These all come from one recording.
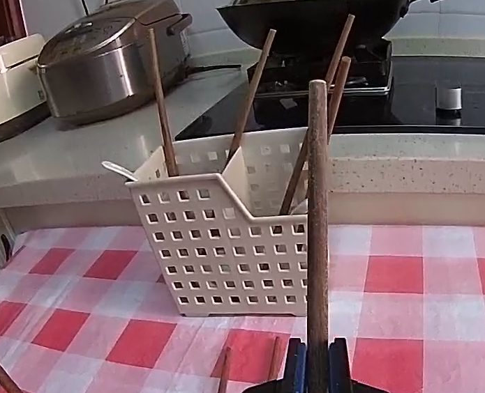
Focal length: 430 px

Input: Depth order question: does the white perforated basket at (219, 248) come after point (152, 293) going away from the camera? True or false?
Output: false
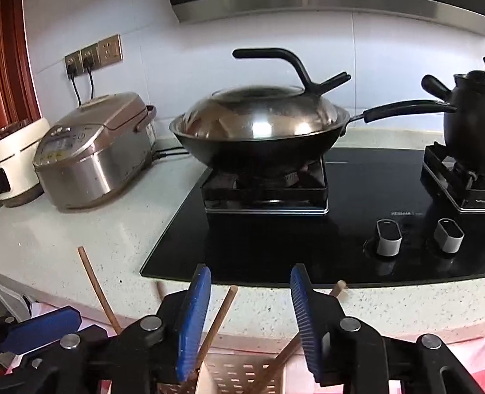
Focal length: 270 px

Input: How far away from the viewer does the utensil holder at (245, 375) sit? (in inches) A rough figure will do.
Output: 8
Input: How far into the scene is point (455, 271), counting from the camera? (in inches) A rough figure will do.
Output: 11
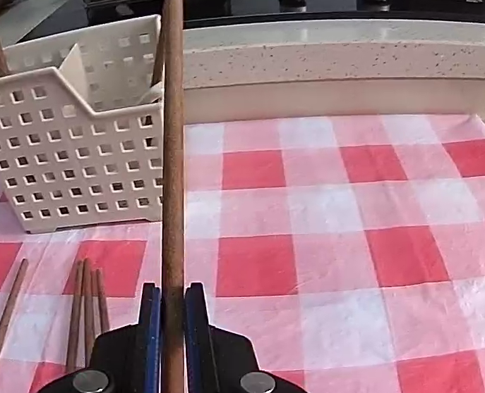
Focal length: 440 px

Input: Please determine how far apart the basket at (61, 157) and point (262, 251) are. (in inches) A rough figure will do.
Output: 7
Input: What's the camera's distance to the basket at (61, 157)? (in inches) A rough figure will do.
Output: 12
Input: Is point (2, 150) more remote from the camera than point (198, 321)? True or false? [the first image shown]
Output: true
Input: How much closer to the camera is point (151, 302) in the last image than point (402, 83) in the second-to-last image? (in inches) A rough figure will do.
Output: 20
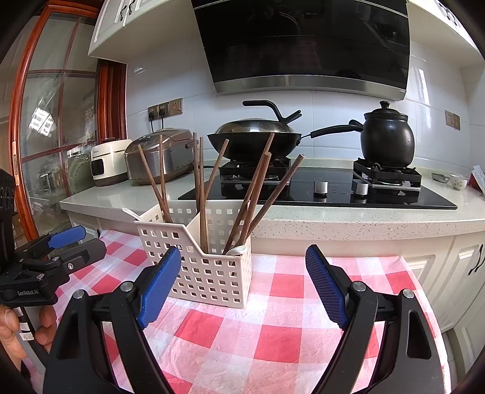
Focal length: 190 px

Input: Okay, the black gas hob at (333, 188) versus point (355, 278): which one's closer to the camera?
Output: point (355, 278)
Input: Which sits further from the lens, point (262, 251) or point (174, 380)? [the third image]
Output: point (262, 251)
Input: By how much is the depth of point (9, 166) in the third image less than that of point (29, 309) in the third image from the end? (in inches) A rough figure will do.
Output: 7
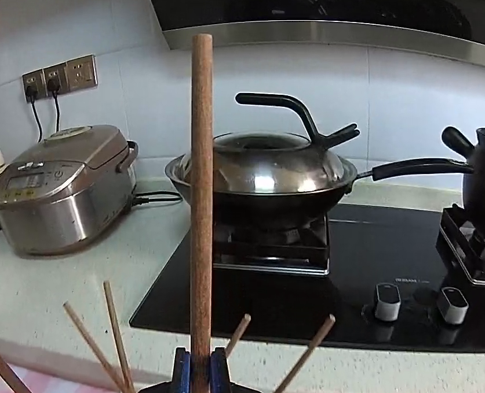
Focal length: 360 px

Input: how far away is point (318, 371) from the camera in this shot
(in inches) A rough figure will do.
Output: 14
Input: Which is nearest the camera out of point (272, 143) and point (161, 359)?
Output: point (161, 359)
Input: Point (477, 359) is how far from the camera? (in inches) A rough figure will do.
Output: 14
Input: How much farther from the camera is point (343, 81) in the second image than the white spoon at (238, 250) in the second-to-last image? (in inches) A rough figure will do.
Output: 7
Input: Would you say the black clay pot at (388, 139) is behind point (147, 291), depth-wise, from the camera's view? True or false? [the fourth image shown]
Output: true
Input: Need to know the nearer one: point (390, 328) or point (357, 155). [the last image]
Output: point (390, 328)
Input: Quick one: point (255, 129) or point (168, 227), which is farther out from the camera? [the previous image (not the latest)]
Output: point (255, 129)
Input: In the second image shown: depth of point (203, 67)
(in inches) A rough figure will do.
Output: 28
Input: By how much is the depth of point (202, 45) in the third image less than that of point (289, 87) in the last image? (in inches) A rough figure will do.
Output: 17
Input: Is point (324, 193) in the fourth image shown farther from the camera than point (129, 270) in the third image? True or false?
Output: true
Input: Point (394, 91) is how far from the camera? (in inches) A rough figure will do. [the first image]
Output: 23
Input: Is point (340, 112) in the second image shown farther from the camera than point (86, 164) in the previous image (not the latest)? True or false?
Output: false
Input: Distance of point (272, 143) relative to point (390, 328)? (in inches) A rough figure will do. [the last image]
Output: 13
